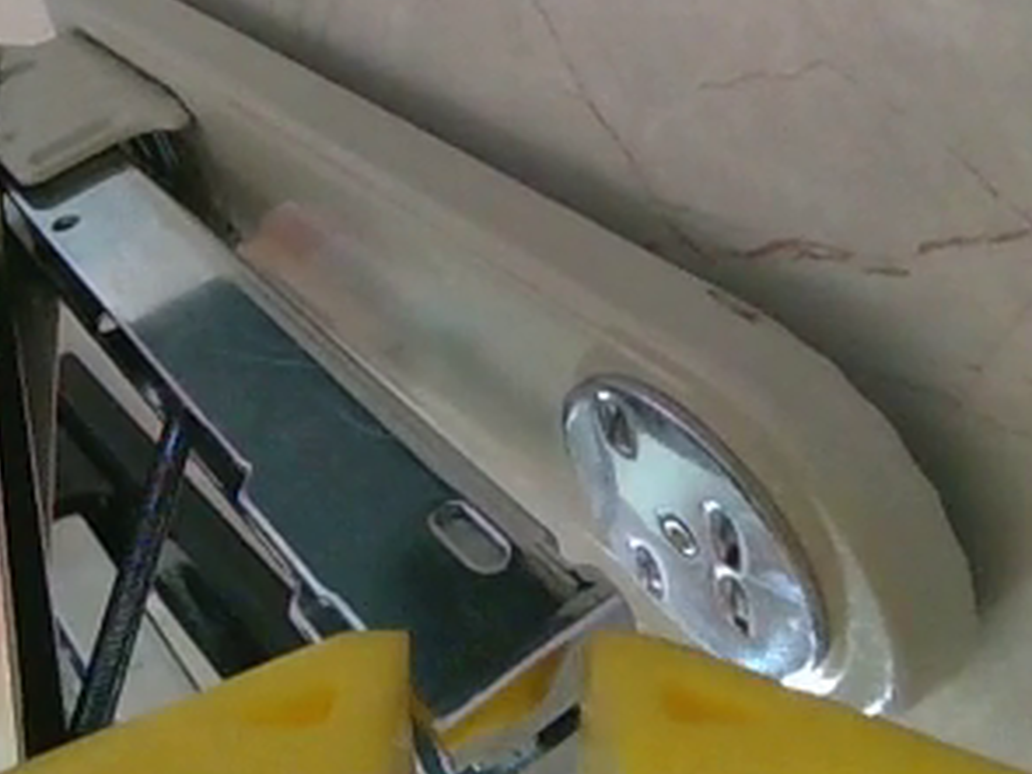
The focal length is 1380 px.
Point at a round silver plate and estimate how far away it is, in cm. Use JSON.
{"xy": [708, 548], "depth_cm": 10.9}
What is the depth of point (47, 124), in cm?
18.1
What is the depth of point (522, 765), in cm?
10.3
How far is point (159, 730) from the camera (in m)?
0.075
